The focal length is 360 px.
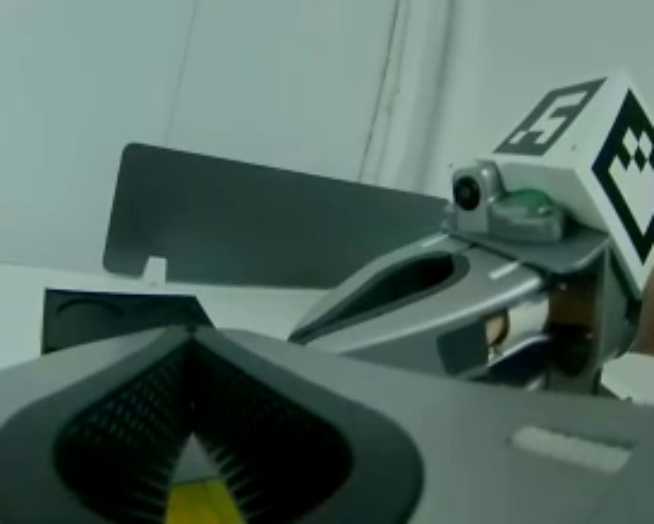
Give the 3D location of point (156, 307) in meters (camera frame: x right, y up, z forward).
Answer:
(-0.203, -0.065, 0.425)

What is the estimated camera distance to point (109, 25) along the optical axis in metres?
0.454

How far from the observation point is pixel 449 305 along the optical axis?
15.3 centimetres

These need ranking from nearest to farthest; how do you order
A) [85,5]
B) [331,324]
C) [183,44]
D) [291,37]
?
[331,324], [85,5], [183,44], [291,37]

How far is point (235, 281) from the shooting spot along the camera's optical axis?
27.92 inches

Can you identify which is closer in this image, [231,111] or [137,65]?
[137,65]

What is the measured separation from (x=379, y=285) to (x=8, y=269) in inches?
23.04

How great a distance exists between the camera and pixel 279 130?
0.745m

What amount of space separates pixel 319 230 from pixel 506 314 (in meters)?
0.622

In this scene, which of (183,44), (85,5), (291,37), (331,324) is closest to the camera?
(331,324)

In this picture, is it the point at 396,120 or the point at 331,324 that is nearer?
the point at 331,324

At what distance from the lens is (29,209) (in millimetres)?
509

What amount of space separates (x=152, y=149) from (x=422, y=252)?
45.8 centimetres

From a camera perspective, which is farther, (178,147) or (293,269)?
(293,269)

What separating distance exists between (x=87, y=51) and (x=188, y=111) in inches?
8.92

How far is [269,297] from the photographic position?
28.79 inches

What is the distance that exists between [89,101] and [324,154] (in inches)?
21.14

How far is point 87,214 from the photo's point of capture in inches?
22.75

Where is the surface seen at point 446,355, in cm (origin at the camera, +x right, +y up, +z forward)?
(4.6, -3.6, 15.1)

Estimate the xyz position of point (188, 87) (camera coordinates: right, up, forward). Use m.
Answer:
(-0.249, 0.326, 0.591)

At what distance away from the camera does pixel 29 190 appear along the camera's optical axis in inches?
19.47

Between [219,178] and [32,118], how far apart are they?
36.0cm

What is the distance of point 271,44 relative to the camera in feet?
2.149
